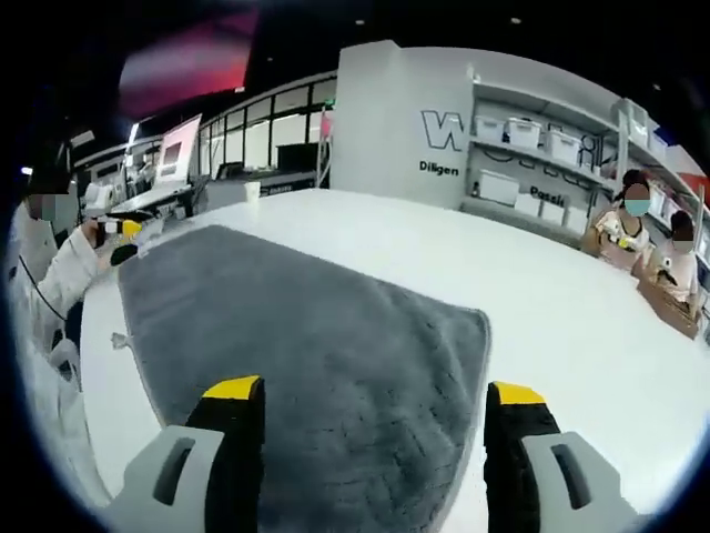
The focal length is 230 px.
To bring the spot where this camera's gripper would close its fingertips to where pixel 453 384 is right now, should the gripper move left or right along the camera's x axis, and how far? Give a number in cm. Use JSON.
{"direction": "right", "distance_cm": 6.5}

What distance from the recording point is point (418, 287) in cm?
35.0

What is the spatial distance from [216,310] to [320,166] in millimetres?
2877

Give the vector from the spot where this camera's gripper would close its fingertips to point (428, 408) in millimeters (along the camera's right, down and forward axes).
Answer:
(39, 51, 38)

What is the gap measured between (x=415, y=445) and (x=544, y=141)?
7.645 feet

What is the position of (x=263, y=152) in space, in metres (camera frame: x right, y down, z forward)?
(-2.215, -2.662, 4.148)

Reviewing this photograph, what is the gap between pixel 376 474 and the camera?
0.382ft

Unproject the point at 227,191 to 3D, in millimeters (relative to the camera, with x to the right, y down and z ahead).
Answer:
(-1595, -985, 2219)

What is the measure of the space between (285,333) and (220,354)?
0.077 metres

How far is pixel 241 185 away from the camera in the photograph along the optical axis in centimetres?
210.8

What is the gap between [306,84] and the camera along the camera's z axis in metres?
3.057

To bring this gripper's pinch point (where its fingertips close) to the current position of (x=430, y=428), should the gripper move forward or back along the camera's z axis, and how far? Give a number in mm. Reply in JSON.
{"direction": "forward", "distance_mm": 21}

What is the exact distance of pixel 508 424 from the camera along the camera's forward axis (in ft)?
0.208

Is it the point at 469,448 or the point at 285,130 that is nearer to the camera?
the point at 469,448

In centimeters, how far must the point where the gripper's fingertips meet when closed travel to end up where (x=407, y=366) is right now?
9.0

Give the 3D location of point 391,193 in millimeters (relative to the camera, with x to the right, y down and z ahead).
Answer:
(292, -1032, 2761)

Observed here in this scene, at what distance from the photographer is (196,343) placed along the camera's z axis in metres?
0.202

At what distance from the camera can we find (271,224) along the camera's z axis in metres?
0.590

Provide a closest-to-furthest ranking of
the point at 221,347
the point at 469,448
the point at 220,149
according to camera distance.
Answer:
the point at 469,448, the point at 221,347, the point at 220,149

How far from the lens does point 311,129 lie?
344.1 centimetres

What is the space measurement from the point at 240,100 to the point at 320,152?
143.29 inches

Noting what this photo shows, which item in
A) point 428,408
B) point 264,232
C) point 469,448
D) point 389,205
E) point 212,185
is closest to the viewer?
point 469,448

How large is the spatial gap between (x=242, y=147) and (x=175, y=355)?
5.962 metres

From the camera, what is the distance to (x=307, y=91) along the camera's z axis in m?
3.121

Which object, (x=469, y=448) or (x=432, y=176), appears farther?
(x=432, y=176)

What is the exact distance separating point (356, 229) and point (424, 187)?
7.461ft

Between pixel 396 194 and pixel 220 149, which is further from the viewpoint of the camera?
pixel 220 149
